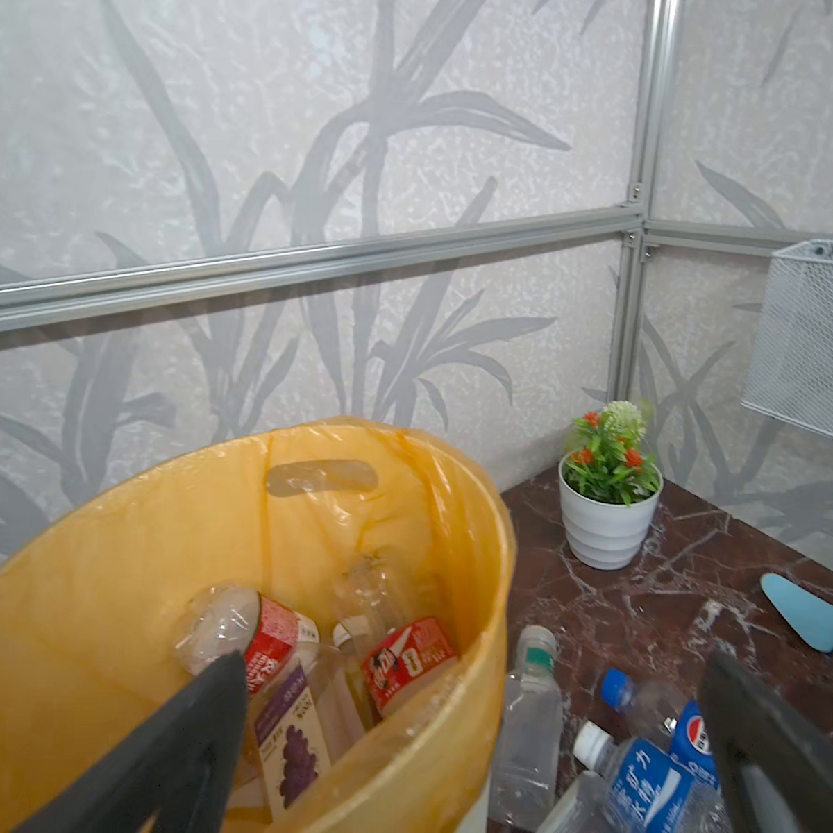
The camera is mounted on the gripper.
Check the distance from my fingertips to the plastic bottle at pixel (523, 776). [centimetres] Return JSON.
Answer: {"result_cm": 35}
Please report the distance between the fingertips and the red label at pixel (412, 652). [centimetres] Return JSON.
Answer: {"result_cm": 24}
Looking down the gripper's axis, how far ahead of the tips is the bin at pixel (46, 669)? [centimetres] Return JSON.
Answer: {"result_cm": 11}
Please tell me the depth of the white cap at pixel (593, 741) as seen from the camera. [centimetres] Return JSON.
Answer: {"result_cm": 40}
